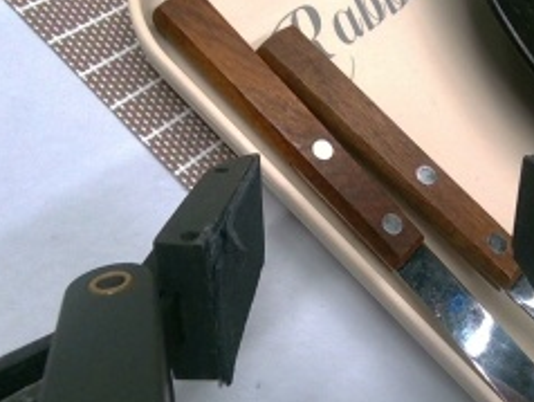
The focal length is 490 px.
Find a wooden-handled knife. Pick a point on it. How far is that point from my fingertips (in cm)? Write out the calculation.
Where the fingertips would meet: at (384, 195), depth: about 11.2 cm
Wooden-handled knife: at (279, 124), depth: about 13.3 cm
Ahead = object depth - fingertip depth = 13.3 - 11.2 = 2.1 cm
Right of the fingertips: about -2.7 cm
Down from the fingertips: about -1.9 cm
Distance = sqrt(ahead^2 + right^2 + down^2) = sqrt(2.1^2 + (-2.7)^2 + (-1.9)^2) = 3.9 cm
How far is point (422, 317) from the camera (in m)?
0.134
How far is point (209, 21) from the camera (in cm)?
13.8
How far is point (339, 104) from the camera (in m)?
0.139
